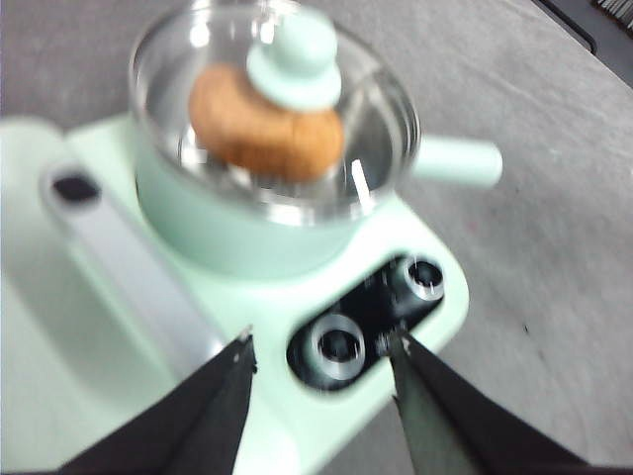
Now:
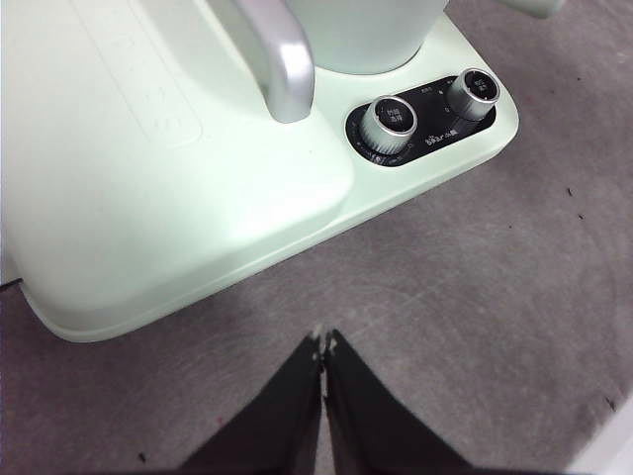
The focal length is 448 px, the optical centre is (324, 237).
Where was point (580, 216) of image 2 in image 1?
[541, 357]
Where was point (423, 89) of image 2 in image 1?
[367, 284]
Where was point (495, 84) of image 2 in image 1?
[439, 269]
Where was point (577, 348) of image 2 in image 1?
out of view
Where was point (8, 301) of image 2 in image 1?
out of view
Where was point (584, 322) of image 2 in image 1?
out of view
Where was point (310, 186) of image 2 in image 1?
out of view
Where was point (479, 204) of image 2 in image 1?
hidden
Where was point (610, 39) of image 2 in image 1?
[542, 135]
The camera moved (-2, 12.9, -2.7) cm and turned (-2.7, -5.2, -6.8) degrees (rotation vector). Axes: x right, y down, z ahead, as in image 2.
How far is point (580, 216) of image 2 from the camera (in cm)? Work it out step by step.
Same point in image 1: (541, 357)
Lens distortion: small
Without the rotation = (541, 357) rotated by (2.7, 5.2, 6.8) degrees = (575, 368)
Disparity in y = 368 - 216 = 152 px
Pixels from centre = 368 - 237 = 131 px
Depth = (focal length × move down - pixels from centre × move ahead) / disparity = (448 × 12.9 - 131 × (-2.7)) / 152 = (5779.2 - (-353.7)) / 152 = 6132.9 / 152 = 40.3 cm
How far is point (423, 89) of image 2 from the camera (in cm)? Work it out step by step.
Same point in image 1: (367, 284)
Lens distortion: small
Without the rotation = (367, 284) rotated by (2.7, 5.2, 6.8) degrees = (403, 270)
Disparity in y = 270 - 89 = 181 px
Pixels from centre = 270 - 237 = 33 px
Depth = (focal length × move down - pixels from centre × move ahead) / disparity = (448 × 12.9 - 33 × (-2.7)) / 181 = (5779.2 - (-89.1)) / 181 = 5868.3 / 181 = 32.4 cm
